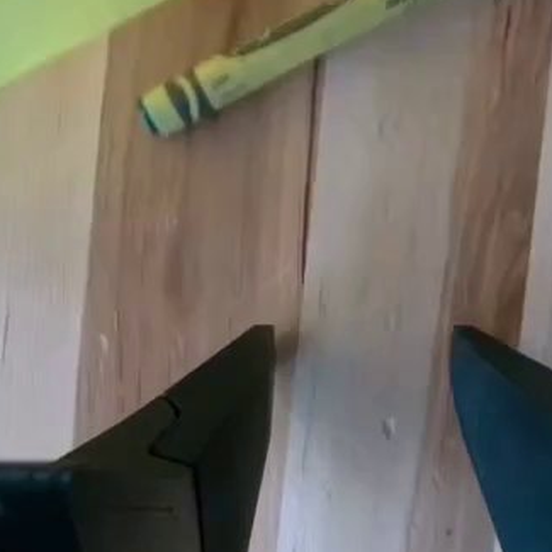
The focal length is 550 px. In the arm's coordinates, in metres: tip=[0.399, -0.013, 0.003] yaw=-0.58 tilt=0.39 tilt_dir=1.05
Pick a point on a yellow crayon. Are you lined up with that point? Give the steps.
Yellow crayon: at (318, 22)
Spot straight below the gripper: (371, 356)
Offset right in the image ≈ -0.010 m
Offset up in the image ≈ 0.063 m
Image right, in the arm's axes = (cos(yaw), sin(yaw)) = (cos(-0.58), sin(-0.58)) = (0.836, -0.548)
Image up, in the arm's axes = (-sin(yaw), cos(yaw)) = (0.548, 0.836)
Move = offset right × image right + offset up × image up = -0.010 × (0.836, -0.548) + 0.063 × (0.548, 0.836) = (0.026, 0.058) m
New position = tip + move = (0.399, -0.013) + (0.026, 0.058) = (0.425, 0.045) m
Length of the move = √(0.026² + 0.058²) = 0.064 m
Lined up (within 0.02 m)? 0.064 ≥ 0.02, so no
